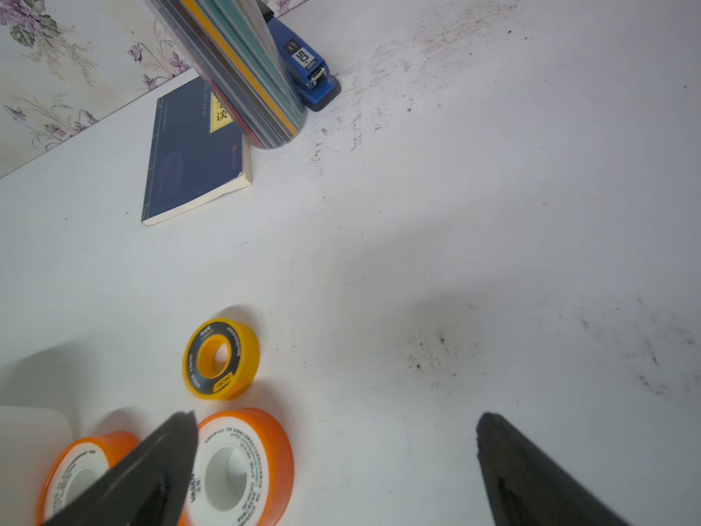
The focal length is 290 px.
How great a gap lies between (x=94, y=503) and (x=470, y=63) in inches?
13.61

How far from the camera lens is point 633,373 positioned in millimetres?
168

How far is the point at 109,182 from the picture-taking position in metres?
0.36

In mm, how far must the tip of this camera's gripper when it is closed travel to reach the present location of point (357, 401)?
105

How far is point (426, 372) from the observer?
19.1 centimetres

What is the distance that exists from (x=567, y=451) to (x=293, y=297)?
0.18 meters

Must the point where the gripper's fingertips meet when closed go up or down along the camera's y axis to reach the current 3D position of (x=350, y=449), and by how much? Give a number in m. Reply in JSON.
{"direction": "down", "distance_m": 0.059}

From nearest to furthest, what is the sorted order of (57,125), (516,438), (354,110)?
(516,438) < (354,110) < (57,125)

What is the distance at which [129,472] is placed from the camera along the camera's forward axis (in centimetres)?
6.7

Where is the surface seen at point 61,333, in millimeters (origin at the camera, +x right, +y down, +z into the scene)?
(-302, 69, 284)

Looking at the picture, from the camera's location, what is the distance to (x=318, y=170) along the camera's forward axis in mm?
272

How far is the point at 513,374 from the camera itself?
7.08 inches

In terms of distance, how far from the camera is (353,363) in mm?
204

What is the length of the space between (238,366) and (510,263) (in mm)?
197

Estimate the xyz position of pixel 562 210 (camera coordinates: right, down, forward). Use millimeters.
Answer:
(139, -32, 206)

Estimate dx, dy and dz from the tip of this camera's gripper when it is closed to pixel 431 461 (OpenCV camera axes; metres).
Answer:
(0.052, 0.056, 0.079)

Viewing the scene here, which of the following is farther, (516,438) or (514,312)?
(514,312)

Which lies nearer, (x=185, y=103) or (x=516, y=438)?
(x=516, y=438)

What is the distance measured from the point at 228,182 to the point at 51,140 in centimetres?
44.2

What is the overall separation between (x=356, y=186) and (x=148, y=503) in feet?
0.74

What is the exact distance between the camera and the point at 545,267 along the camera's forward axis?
0.20 metres

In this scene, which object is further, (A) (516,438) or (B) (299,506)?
(B) (299,506)

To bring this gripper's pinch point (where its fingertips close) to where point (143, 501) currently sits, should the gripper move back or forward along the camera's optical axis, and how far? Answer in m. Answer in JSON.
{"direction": "back", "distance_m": 0.025}

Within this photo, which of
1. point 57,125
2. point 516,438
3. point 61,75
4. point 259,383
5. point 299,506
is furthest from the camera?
point 57,125

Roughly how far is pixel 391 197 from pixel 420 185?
24 millimetres

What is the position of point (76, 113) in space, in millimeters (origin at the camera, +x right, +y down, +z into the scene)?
(-448, -227, 444)

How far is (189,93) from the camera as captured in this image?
0.36m
